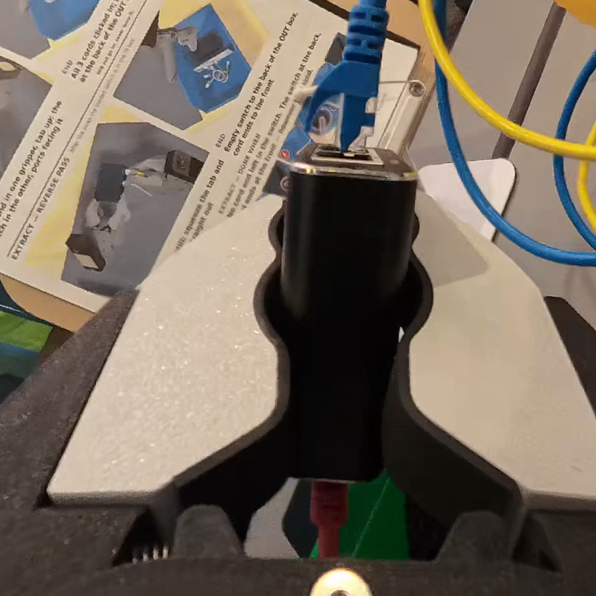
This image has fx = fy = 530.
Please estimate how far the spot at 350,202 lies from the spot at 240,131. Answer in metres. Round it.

Approximately 0.33 m

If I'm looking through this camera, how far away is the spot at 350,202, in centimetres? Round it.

Approximately 8 cm

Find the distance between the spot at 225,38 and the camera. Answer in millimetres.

Approximately 387 mm

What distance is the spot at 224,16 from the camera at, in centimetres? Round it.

Approximately 39 cm

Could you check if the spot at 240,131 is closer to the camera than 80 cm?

Yes

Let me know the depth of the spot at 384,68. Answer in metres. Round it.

Approximately 0.39 m

